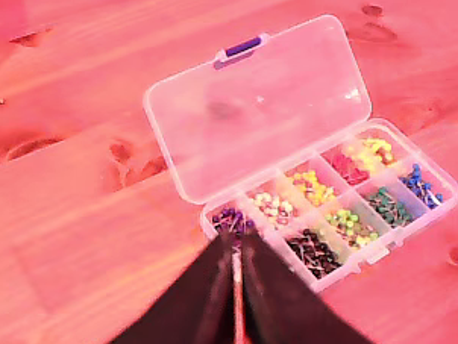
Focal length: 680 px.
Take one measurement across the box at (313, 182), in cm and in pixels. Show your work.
Physical size ≈ 12.8 cm
Edges: (222, 50), (368, 262)
Size in the image = √((368 − 222)² + (262 − 50)²) = 257 px
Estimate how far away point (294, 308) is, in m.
0.098
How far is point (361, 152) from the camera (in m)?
0.373
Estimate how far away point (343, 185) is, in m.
0.354
